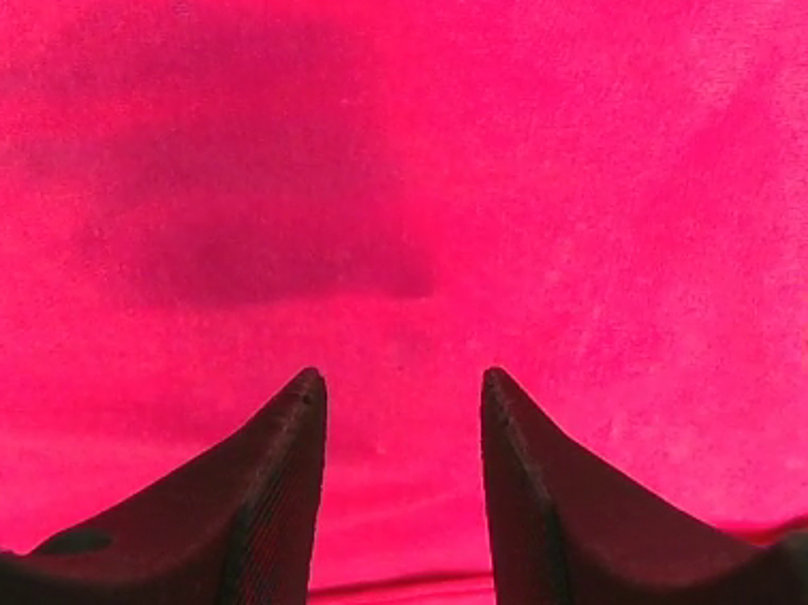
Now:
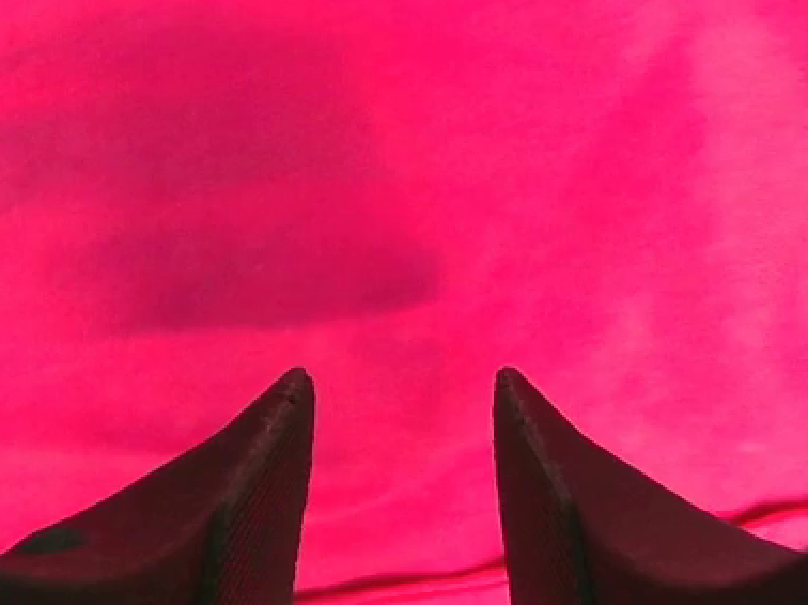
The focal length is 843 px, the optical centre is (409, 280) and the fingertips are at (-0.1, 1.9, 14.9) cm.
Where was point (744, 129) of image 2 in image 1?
out of view
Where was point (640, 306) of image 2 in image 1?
[700, 324]
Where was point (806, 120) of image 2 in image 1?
out of view
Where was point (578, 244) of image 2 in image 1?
[646, 264]
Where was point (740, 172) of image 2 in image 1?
[806, 202]
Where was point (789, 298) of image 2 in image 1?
out of view
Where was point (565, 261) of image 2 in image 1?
[632, 280]
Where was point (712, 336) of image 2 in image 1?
[767, 355]
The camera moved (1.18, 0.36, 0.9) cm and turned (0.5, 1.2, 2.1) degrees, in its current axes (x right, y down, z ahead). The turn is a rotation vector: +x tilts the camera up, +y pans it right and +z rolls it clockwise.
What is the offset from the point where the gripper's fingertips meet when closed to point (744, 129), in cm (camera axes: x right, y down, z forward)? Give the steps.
Same point in image 1: out of view, so can't triangulate
Depth by eye ≈ 15.5 cm
Right of the camera = (x − centre x) × depth / focal length = (744 − 409) × 15.5 / 843 = 6.2 cm
Down from the camera = (y − centre y) × depth / focal length = (129 − 280) × 15.5 / 843 = -2.8 cm
Offset = (right, down, depth) − fingertips = (6.2, -2.8, 15.5) − (-0.1, 1.9, 14.9) = (6.3, -4.7, 0.6) cm
Between the fingers? no
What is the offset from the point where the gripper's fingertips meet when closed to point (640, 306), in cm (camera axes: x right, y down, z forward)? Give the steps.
Same point in image 1: (700, 324)
Lens distortion: small
With the camera's turn undone = (700, 324) rotated by (-0.5, -1.2, -2.1) degrees = (682, 321)
Shift in x = 682 − 640 = 42 px
Pixels from centre = 682 − 409 = 273 px
Depth = (focal length × move right − pixels from centre × move ahead) / shift = (843 × 1.18 − 273 × 0.9) / 42 = (994.74 − 245.7) / 42 = 749.04 / 42 = 17.8 cm
Right of the camera = (x − centre x) × depth / focal length = (640 − 409) × 17.8 / 843 = 4.9 cm
Down from the camera = (y − centre y) × depth / focal length = (306 − 280) × 17.8 / 843 = 0.5 cm
Offset = (right, down, depth) − fingertips = (4.9, 0.5, 17.8) − (-0.1, 1.9, 14.9) = (5.0, -1.4, 2.9) cm
Between the fingers? no
